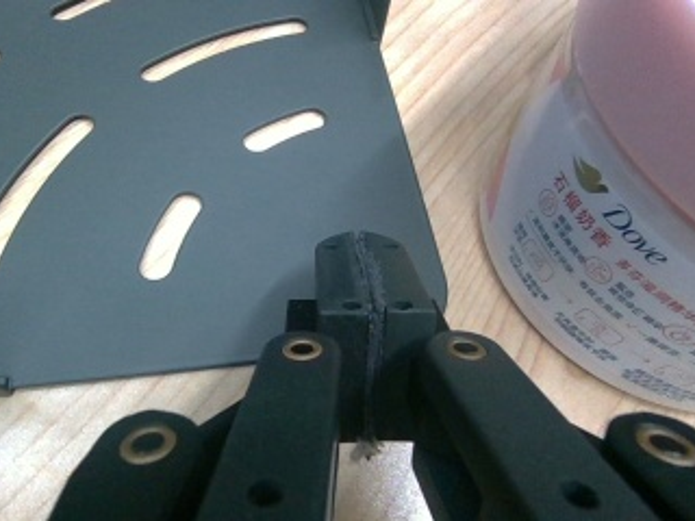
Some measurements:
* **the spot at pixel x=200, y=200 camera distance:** 11.9 cm
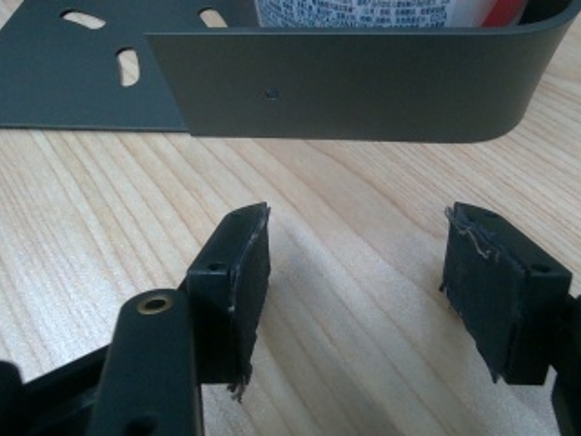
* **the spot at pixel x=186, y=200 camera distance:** 12.9 cm
